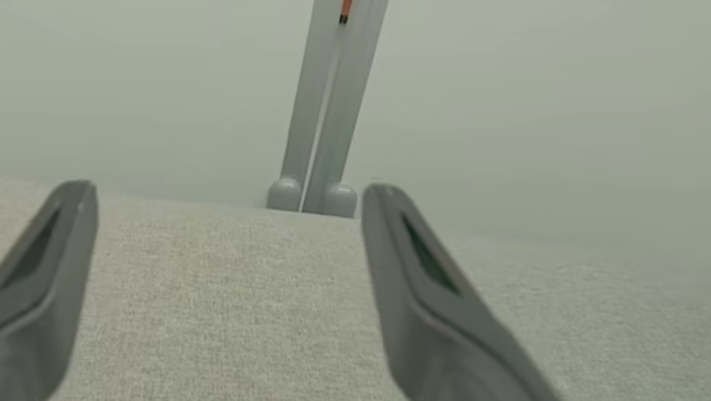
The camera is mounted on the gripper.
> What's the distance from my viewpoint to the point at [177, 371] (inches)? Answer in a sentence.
I'd say 11.7 inches.
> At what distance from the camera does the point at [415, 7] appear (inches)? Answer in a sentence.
I'd say 29.2 inches.
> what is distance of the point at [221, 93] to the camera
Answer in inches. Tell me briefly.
Somewhere near 29.1 inches.
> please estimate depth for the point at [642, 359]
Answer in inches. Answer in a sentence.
It's roughly 15.8 inches from the lens.
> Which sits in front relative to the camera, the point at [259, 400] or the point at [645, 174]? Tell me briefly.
the point at [259, 400]
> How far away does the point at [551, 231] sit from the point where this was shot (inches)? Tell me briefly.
36.3 inches.
